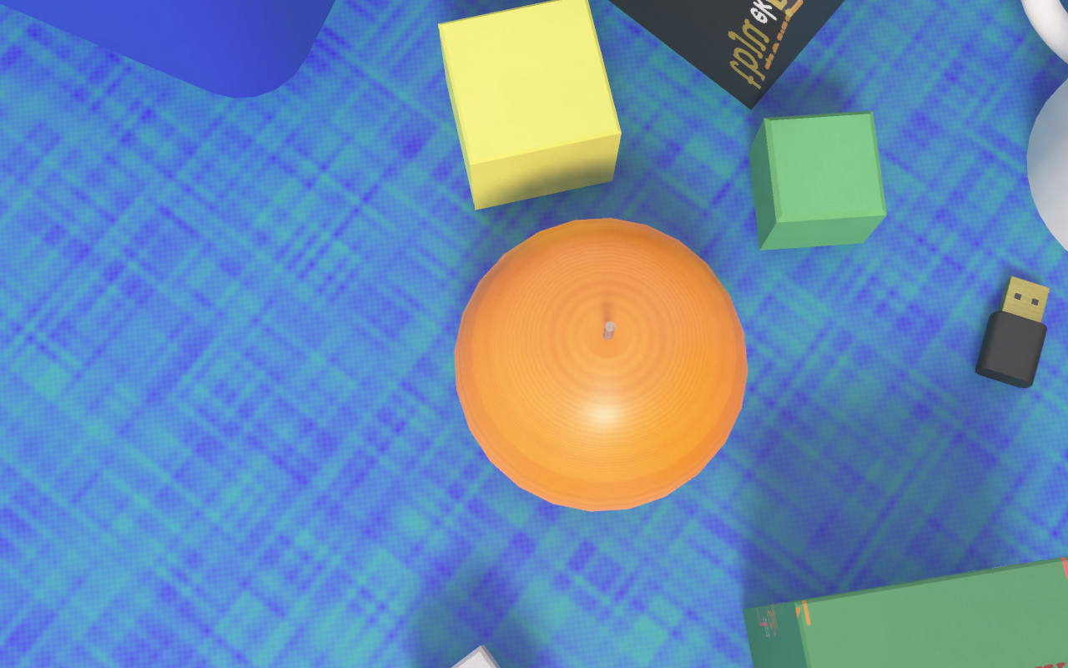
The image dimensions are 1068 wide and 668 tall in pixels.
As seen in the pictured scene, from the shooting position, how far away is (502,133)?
15.10 inches

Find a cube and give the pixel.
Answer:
(531, 101)

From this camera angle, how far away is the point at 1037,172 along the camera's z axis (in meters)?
0.419

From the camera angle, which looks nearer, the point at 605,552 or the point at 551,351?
the point at 551,351

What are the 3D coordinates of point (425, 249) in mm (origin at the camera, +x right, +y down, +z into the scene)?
(-33, -26, 421)

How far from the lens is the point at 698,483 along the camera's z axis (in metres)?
0.406

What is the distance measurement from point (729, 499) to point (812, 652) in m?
0.091

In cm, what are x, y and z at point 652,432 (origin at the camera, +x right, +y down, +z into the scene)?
(2.9, 2.4, 34.3)

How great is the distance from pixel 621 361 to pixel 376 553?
107mm

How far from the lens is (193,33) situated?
38.6cm

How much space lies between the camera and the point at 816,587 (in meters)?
0.400

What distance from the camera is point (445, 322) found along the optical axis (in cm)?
41.6

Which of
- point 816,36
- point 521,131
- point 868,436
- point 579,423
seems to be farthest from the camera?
point 816,36

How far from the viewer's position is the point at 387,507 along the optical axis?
404 mm

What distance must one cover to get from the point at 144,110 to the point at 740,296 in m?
0.193

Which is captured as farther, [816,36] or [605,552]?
[816,36]

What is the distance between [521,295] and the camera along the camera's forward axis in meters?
0.349
